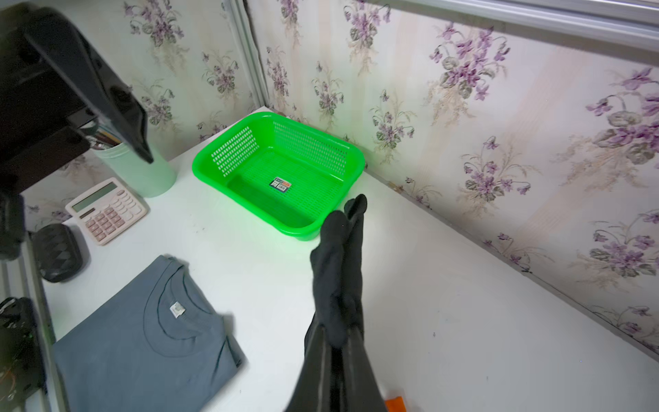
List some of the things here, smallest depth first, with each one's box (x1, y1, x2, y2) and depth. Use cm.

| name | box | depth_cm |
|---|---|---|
| gray folded t-shirt | [54, 256, 242, 412] | 41.1 |
| pink calculator | [66, 178, 147, 245] | 57.6 |
| green pen holder | [91, 143, 176, 198] | 59.3 |
| green plastic basket | [192, 112, 365, 240] | 64.5 |

